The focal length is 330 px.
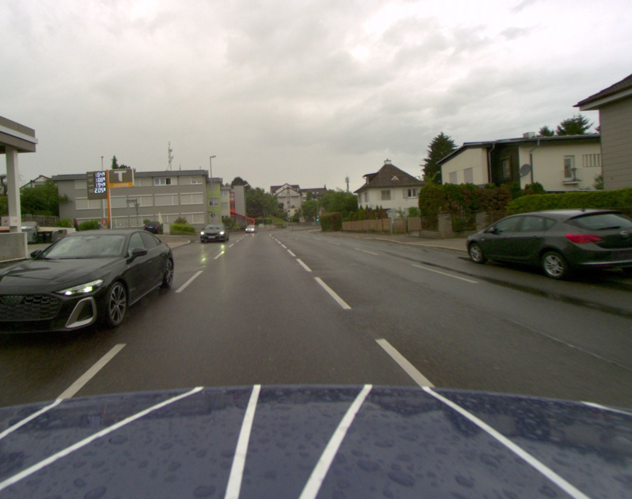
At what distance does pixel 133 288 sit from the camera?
5.18 meters

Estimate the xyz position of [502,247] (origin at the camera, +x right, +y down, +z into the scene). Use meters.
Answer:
(4.77, -0.12, 9.84)

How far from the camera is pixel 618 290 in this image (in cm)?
789

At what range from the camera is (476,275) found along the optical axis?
31.8ft

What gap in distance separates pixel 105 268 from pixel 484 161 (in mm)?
32663

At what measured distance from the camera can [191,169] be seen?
163ft

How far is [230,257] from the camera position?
1394cm

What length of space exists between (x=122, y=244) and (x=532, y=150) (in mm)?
31949

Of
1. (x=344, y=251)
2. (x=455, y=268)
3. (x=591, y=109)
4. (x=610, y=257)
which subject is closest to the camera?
(x=610, y=257)

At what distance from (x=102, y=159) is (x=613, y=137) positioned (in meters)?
29.3

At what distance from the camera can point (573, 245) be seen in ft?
25.8

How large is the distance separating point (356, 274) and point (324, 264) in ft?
7.48

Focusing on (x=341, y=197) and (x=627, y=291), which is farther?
(x=341, y=197)

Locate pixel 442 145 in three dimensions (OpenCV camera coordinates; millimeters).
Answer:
(26020, -22564, 75071)

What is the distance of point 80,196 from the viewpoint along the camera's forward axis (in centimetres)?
4473

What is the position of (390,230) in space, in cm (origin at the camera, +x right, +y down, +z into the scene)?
(552, -161, 2725)

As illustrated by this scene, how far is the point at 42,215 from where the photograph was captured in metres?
37.2

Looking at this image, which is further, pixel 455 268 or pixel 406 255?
pixel 406 255

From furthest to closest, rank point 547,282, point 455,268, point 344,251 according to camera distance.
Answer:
point 344,251, point 455,268, point 547,282

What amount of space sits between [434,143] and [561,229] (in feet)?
241

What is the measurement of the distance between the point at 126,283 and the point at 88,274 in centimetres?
67

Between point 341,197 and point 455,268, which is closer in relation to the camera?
point 455,268

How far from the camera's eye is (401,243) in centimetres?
1985
